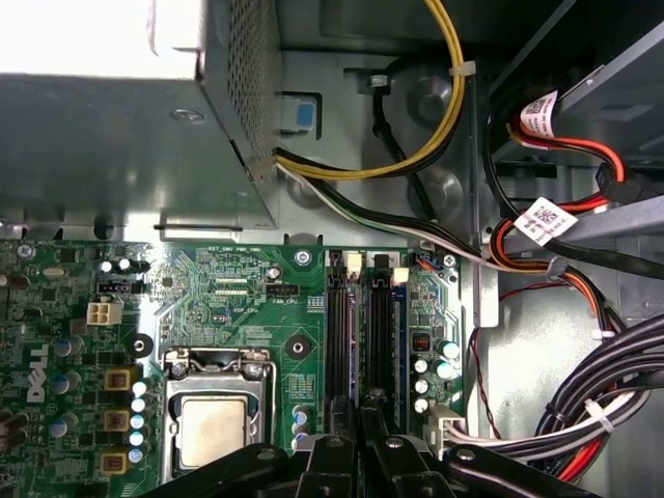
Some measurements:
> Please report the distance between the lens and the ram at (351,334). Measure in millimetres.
196 millimetres
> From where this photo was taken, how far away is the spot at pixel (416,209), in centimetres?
21.8 centimetres
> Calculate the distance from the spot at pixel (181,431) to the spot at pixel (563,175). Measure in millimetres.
232 millimetres
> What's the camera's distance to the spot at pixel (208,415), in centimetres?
18.8 centimetres
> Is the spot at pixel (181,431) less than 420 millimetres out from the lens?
Yes
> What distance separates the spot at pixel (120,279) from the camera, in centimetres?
19.7 centimetres
